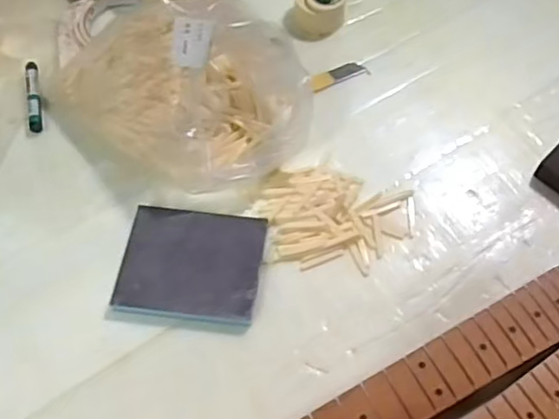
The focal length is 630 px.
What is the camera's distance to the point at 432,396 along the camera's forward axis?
0.485 meters

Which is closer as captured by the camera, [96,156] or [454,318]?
[454,318]

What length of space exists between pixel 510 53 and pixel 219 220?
0.372 m

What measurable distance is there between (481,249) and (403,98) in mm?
189

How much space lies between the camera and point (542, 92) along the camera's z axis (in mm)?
648

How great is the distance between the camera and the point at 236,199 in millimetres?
606

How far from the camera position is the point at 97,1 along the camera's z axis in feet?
2.347

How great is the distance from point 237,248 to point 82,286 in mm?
134

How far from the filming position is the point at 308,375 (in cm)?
52.0

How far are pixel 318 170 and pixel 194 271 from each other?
15.4 centimetres

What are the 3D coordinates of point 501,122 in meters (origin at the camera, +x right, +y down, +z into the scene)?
(0.233, -0.092, 0.642)

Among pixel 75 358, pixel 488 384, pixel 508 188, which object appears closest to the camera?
pixel 488 384

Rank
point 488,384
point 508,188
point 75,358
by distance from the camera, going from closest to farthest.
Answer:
point 488,384, point 75,358, point 508,188

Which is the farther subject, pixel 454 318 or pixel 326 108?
pixel 326 108

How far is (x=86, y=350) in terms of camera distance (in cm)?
54.0

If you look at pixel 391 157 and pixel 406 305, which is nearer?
pixel 406 305

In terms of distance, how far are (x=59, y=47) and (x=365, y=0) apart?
340 millimetres

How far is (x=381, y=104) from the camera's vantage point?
657 mm

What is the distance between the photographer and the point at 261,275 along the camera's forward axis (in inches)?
22.26

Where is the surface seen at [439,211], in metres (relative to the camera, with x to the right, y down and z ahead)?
(0.153, 0.002, 0.588)

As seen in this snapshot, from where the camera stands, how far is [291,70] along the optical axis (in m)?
0.627

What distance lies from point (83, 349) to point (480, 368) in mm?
326

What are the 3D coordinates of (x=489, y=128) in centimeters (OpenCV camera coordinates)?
(21.9, -8.5, 64.0)
